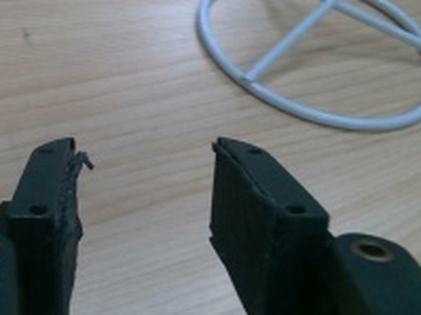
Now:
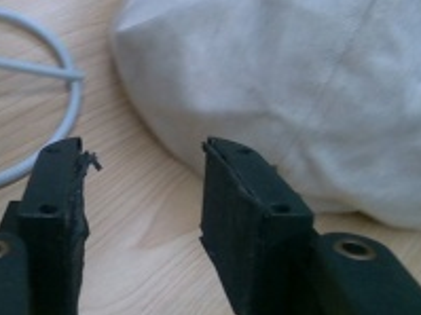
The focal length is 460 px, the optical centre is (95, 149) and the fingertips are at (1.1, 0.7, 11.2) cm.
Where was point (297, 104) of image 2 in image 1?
out of view
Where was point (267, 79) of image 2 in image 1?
out of view
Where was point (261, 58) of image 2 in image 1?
out of view
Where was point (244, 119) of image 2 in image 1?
out of view
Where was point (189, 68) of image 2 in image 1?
out of view
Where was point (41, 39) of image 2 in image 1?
[389, 16]
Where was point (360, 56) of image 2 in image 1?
out of view
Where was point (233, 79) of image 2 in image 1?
out of view
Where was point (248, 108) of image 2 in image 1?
out of view
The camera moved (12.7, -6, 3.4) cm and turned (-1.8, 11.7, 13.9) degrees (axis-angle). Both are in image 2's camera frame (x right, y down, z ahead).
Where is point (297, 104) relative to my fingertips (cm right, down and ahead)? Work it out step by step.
In image 1: out of view, so can't triangulate
Depth by eye ≈ 17.9 cm
Right of the camera = (x - centre x) · depth / focal length = (297 - 95) · 17.9 / 460 = 7.9 cm
Down from the camera = (y - centre y) · depth / focal length = (104 - 149) · 17.9 / 460 = -1.8 cm
From the fingertips = (right, down, depth) - fingertips = (7.9, -1.8, 17.9) - (1.1, 0.7, 11.2) = (6.8, -2.5, 6.7) cm
Between the fingers? no
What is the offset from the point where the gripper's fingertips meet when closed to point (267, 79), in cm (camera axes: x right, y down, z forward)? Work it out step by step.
In image 1: out of view, so can't triangulate
Depth by eye ≈ 18.4 cm
Right of the camera = (x - centre x) · depth / focal length = (267 - 95) · 18.4 / 460 = 6.9 cm
Down from the camera = (y - centre y) · depth / focal length = (79 - 149) · 18.4 / 460 = -2.8 cm
From the fingertips = (right, down, depth) - fingertips = (6.9, -2.8, 18.4) - (1.1, 0.7, 11.2) = (5.8, -3.5, 7.2) cm
Between the fingers? no
